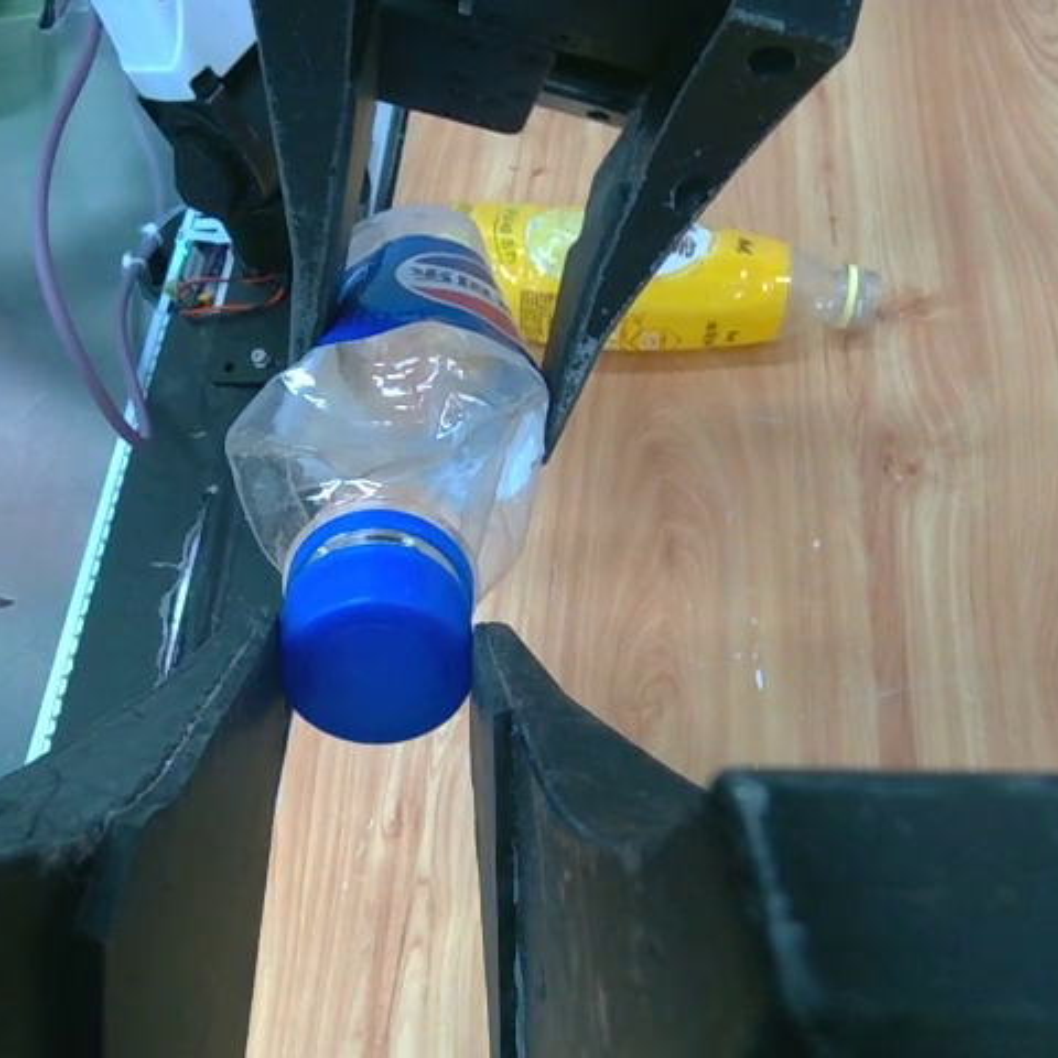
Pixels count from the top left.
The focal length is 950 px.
If I tell a helper to swap the yellow bottle @ <737, 287> with the blue cap @ <380, 605>, in which direction would they carry the blue cap @ <380, 605> across the image, left or right?
right
Would the lens need a shorter focus distance for the blue cap @ <380, 605> than for the yellow bottle @ <737, 287>?
yes
Moving the center of a region of interest from the yellow bottle @ <737, 287> over to the blue cap @ <380, 605>, is the horizontal move to the left or right?
left
Towing the blue cap @ <380, 605> and the yellow bottle @ <737, 287> away from the lens together, is the yellow bottle @ <737, 287> the trailing one?
no
